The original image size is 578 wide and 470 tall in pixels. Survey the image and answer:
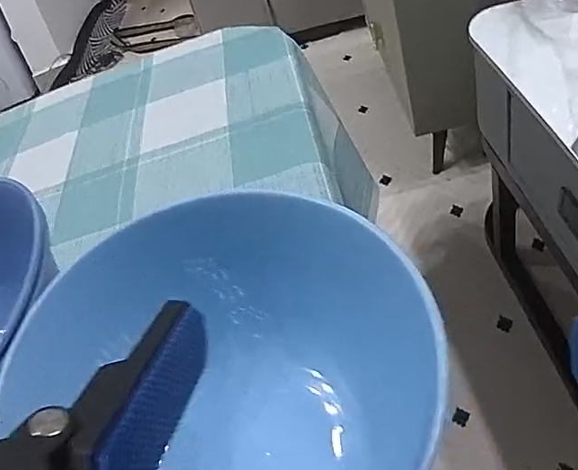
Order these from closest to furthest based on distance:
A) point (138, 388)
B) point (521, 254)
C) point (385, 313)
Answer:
point (138, 388) → point (385, 313) → point (521, 254)

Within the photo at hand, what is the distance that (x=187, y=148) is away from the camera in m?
0.421

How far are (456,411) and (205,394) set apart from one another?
526mm

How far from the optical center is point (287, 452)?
221 millimetres

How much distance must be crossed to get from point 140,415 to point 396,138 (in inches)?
40.30

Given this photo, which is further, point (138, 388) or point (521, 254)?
point (521, 254)

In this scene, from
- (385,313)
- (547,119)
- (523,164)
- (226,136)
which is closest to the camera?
(385,313)

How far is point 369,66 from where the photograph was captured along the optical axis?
4.106 feet

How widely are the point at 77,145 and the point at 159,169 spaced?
0.119 m

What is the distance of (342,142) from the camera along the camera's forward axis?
1.542 ft

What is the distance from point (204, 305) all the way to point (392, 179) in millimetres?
788

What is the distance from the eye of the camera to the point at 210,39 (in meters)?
0.544

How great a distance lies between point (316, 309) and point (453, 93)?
664 mm

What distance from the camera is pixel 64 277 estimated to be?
0.737 feet

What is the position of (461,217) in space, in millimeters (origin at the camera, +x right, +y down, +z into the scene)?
(285, -27, 881)

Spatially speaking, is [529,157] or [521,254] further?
[521,254]

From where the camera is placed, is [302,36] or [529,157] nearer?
[529,157]

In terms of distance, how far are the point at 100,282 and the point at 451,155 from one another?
2.815ft

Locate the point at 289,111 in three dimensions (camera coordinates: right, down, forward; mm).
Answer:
(-1, -94, 416)

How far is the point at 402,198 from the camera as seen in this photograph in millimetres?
952

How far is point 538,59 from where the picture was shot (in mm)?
519

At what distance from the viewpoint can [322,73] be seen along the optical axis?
1285 mm

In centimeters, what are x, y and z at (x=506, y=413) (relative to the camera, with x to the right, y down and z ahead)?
(27.1, 23.9, 64.9)
